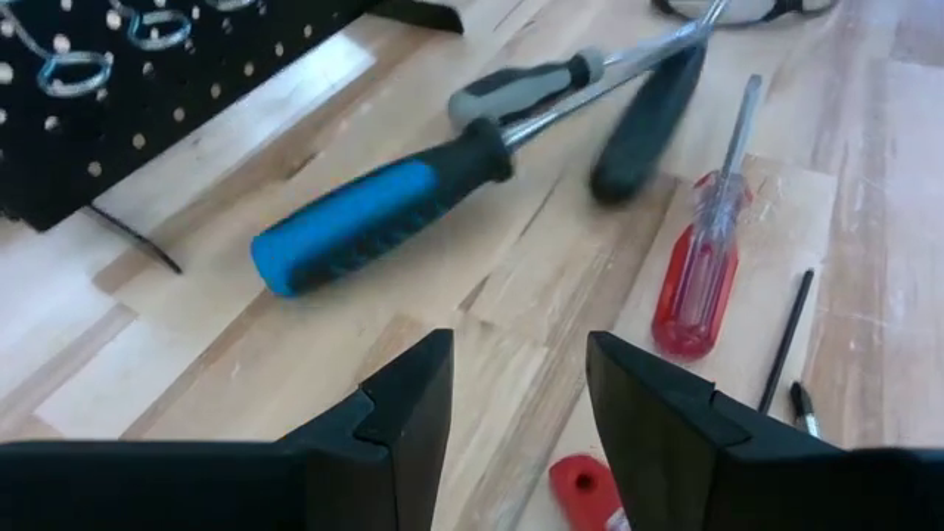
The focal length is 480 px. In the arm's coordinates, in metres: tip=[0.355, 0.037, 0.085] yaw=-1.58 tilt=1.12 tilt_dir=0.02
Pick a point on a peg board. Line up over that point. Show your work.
Peg board: pixel (80, 140)
Where the gripper would land: (519, 486)
Offset right in the image ≈ -0.200 m
Offset up in the image ≈ 0.137 m
Image right, in the arm's axes = (cos(yaw), sin(yaw)) = (cos(-1.58), sin(-1.58)) = (-0.009, -1.000)
Image up, in the arm's axes = (-sin(yaw), cos(yaw)) = (1.000, -0.009)
Move = offset right × image right + offset up × image up = -0.200 × (-0.009, -1.000) + 0.137 × (1.000, -0.009) = (0.139, 0.199) m
Target = tip + move = (0.355, 0.037) + (0.139, 0.199) = (0.494, 0.236) m
Length of the move = √(0.139² + 0.199²) = 0.243 m
Already lined up (within 0.02 m)? 0.243 ≥ 0.02, so no
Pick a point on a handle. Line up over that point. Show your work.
Handle: pixel (356, 223)
Where the gripper would land: (519, 486)
Offset right in the image ≈ -0.065 m
Offset up in the image ≈ 0.095 m
Image right, in the arm's axes = (cos(yaw), sin(yaw)) = (cos(-1.58), sin(-1.58)) = (-0.009, -1.000)
Image up, in the arm's axes = (-sin(yaw), cos(yaw)) = (1.000, -0.009)
Move = offset right × image right + offset up × image up = -0.065 × (-0.009, -1.000) + 0.095 × (1.000, -0.009) = (0.096, 0.064) m
Target = tip + move = (0.355, 0.037) + (0.096, 0.064) = (0.451, 0.101) m
Length of the move = √(0.096² + 0.064²) = 0.115 m
Already lined up (within 0.02 m)? 0.115 ≥ 0.02, so no
